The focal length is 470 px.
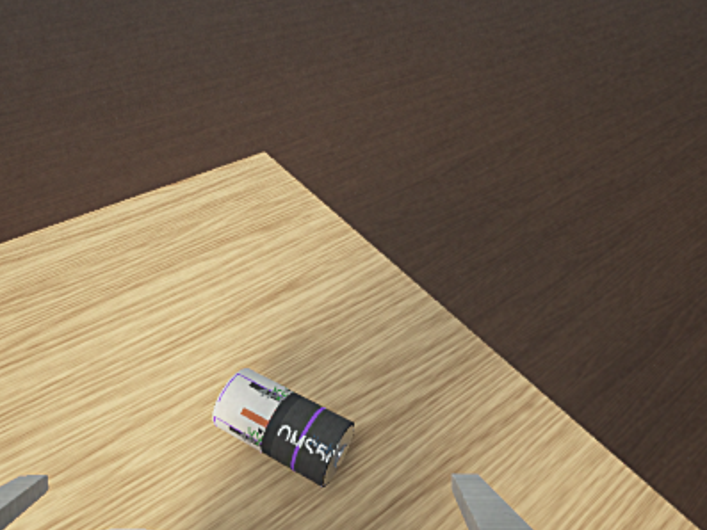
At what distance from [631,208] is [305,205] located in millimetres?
1525

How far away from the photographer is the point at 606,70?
2.303m

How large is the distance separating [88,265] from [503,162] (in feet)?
5.327

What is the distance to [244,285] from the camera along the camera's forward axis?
0.251 meters

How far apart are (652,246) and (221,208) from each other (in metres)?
1.452

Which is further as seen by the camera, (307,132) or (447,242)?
(307,132)

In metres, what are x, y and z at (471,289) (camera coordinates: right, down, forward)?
(0.310, 0.065, 1.239)

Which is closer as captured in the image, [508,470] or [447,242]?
[508,470]

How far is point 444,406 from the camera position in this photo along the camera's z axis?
0.204 metres

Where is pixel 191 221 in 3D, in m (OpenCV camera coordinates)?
(-0.101, -0.027, 0.288)

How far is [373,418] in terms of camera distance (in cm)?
19.8

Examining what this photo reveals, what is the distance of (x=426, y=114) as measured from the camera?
1.927 metres

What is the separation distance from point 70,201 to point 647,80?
2.460 meters

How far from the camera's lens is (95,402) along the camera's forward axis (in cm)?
19.8

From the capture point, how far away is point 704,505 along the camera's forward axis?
865 mm

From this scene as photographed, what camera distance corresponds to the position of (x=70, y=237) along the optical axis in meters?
0.273

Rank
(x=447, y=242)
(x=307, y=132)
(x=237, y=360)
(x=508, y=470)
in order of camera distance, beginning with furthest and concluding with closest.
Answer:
(x=307, y=132)
(x=447, y=242)
(x=237, y=360)
(x=508, y=470)
